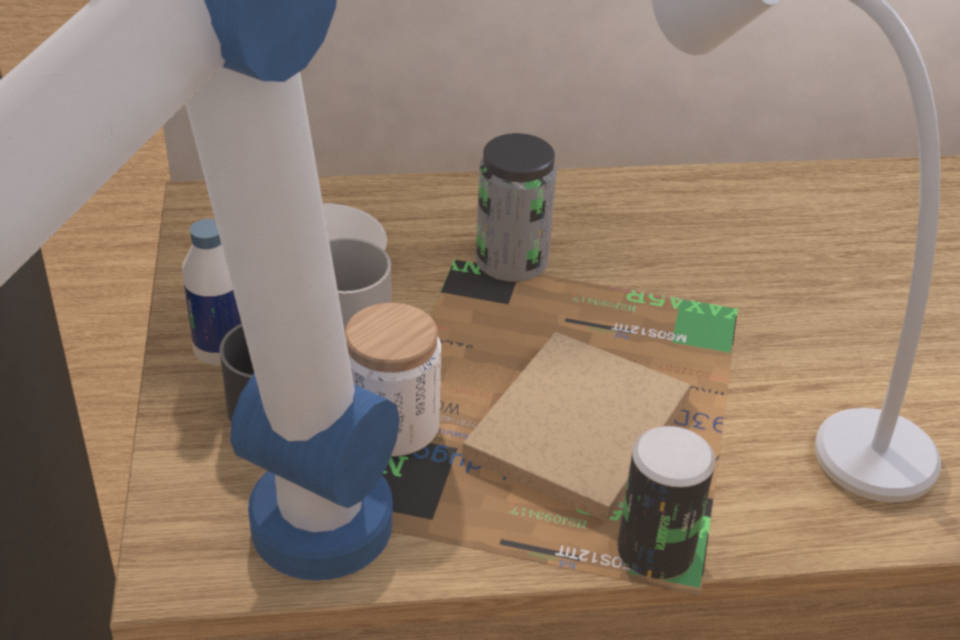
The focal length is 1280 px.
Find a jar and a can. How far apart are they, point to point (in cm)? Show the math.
Jar: at (399, 367), depth: about 109.5 cm
Can: at (665, 502), depth: about 100.4 cm
Offset across the image: about 23.8 cm
Depth offset = 109.5 - 100.4 = 9.1 cm
Total distance = sqrt(offset across the image^2 + depth offset^2) = sqrt(23.8^2 + 9.1^2) = 25.5 cm
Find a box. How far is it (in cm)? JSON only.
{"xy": [575, 423], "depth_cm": 118.0}
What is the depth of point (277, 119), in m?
0.760
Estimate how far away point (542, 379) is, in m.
1.224
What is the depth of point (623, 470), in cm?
113.6
